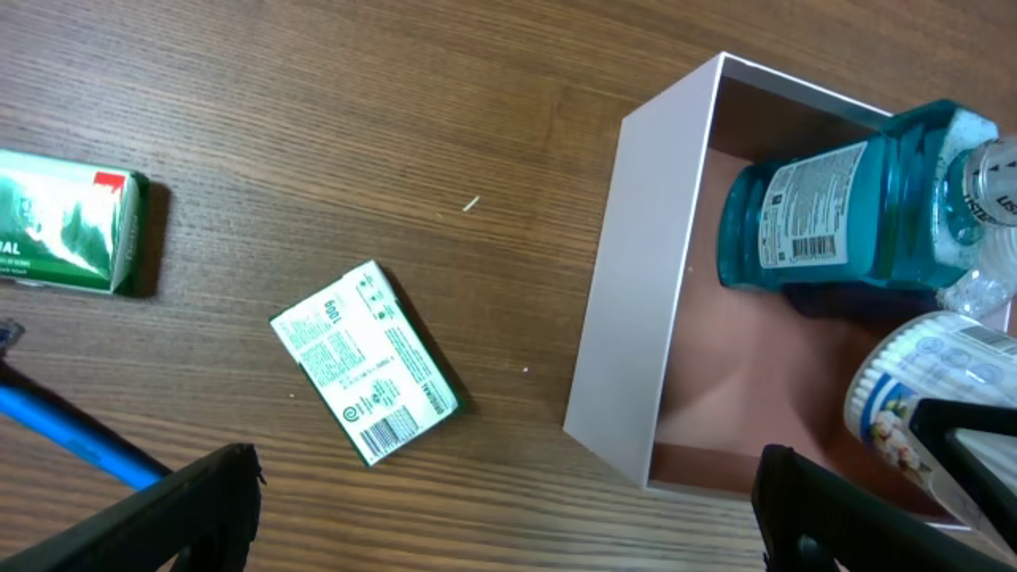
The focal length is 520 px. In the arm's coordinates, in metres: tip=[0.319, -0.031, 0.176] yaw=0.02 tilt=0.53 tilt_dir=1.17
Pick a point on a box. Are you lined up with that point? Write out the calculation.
Box: at (715, 374)
Spot straight below the gripper: (429, 363)
Gap right in the image ≈ 0.181 m
Gap up in the image ≈ -0.014 m
Image right, in the arm's axes = (cos(yaw), sin(yaw)) = (cos(0.02), sin(0.02)) = (1.000, 0.020)
Image up, in the arm's axes = (-sin(yaw), cos(yaw)) = (-0.020, 1.000)
Move = gap right · image right + gap up · image up = 0.181 · (1.000, 0.020) + (-0.014) · (-0.020, 1.000) = (0.181, -0.010) m
New position = tip + move = (0.319, -0.031) + (0.181, -0.010) = (0.500, -0.041) m
Length of the move = √(0.181² + (-0.010)²) = 0.181 m
Lined up (within 0.02 m)? 0.181 ≥ 0.02, so no
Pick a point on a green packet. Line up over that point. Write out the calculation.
Green packet: at (72, 204)
Spot straight below the gripper: (429, 363)
Gap right in the image ≈ -0.153 m
Gap up in the image ≈ 0.070 m
Image right, in the arm's axes = (cos(yaw), sin(yaw)) = (cos(0.02), sin(0.02)) = (1.000, 0.020)
Image up, in the arm's axes = (-sin(yaw), cos(yaw)) = (-0.020, 1.000)
Move = gap right · image right + gap up · image up = -0.153 · (1.000, 0.020) + 0.070 · (-0.020, 1.000) = (-0.154, 0.067) m
New position = tip + move = (0.319, -0.031) + (-0.154, 0.067) = (0.165, 0.036) m
Length of the move = √((-0.154)² + 0.067²) = 0.168 m
Lined up before moving (within 0.02 m)? 0.168 ≥ 0.02, so no
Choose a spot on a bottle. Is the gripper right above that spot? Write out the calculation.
Bottle: at (870, 213)
Spot straight below the gripper: (429, 363)
Gap right in the image ≈ 0.181 m
Gap up in the image ≈ 0.070 m
Image right, in the arm's axes = (cos(yaw), sin(yaw)) = (cos(0.02), sin(0.02)) = (1.000, 0.020)
Image up, in the arm's axes = (-sin(yaw), cos(yaw)) = (-0.020, 1.000)
Move = gap right · image right + gap up · image up = 0.181 · (1.000, 0.020) + 0.070 · (-0.020, 1.000) = (0.180, 0.074) m
New position = tip + move = (0.319, -0.031) + (0.180, 0.074) = (0.499, 0.043) m
Length of the move = √(0.180² + 0.074²) = 0.195 m
Lined up (within 0.02 m)? 0.195 ≥ 0.02, so no
